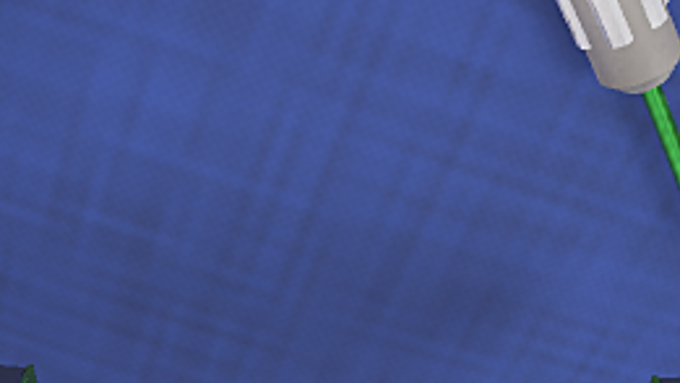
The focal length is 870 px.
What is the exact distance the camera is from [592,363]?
0.537 ft

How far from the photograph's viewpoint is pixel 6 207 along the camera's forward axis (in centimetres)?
14.9

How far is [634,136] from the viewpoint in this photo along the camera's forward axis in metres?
0.142

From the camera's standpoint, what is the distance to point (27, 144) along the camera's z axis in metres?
0.143

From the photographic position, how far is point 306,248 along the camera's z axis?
15.2 cm

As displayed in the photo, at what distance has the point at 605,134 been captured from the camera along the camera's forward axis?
0.141 m

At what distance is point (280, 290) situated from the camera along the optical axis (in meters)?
0.156
